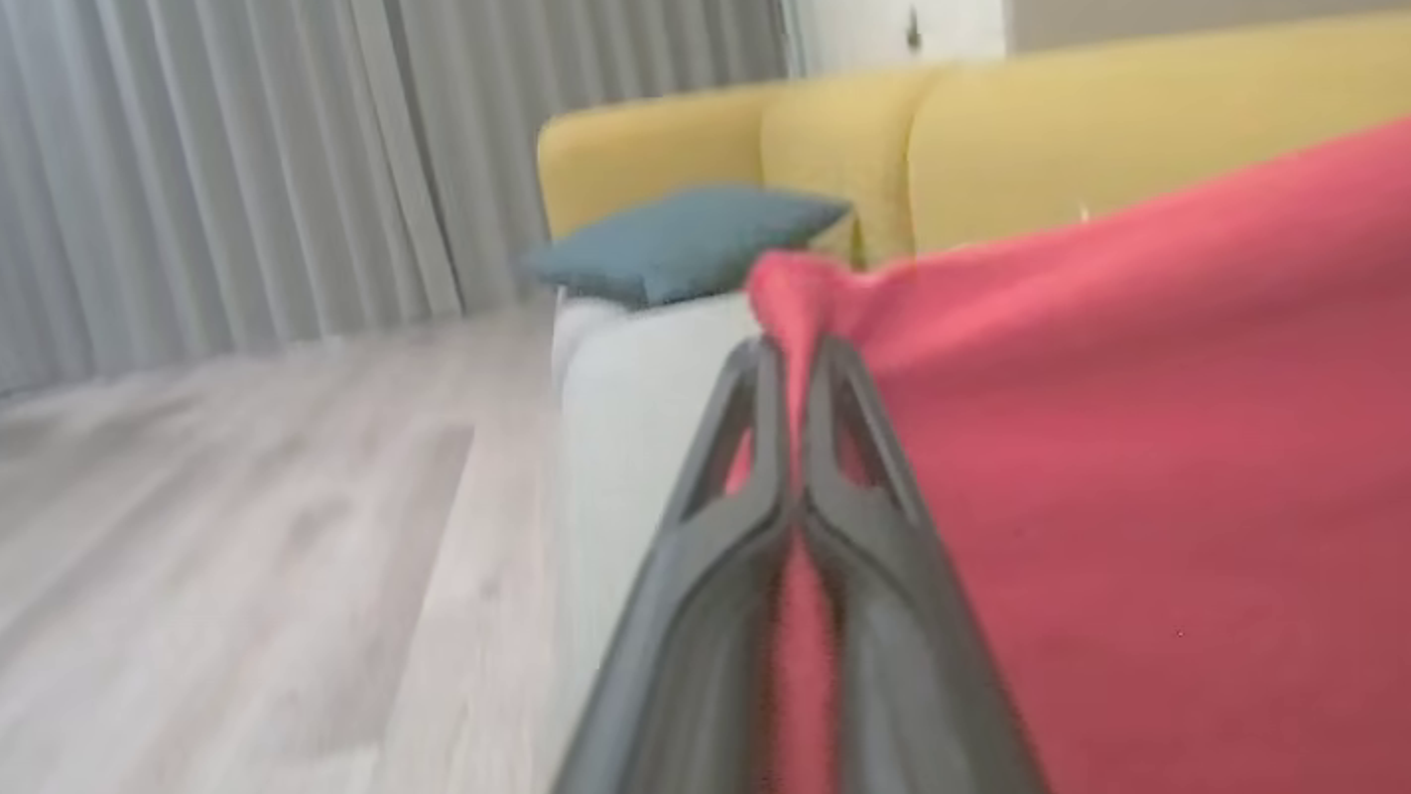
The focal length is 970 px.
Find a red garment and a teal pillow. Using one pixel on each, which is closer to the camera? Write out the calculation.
Red garment: at (1408, 519), depth ≈ 11.2 cm
Teal pillow: at (681, 243), depth ≈ 170.5 cm
Depths: 11.2 < 170.5
Closer to the camera: red garment
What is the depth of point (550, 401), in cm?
240.1
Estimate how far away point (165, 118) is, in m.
3.350
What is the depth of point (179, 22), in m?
3.310
